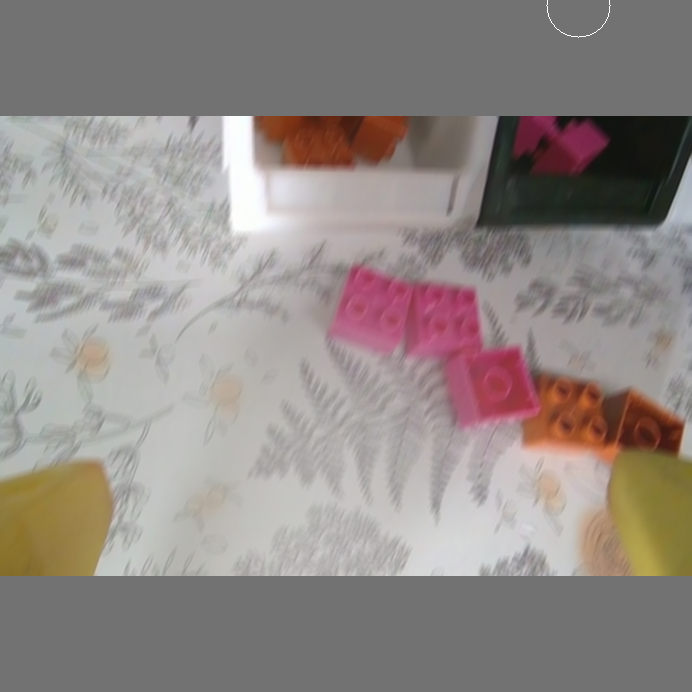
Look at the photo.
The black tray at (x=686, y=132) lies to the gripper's right.
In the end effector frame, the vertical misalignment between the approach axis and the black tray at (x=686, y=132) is 37 millimeters up.
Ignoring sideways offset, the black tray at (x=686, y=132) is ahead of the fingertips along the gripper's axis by 203 millimeters.
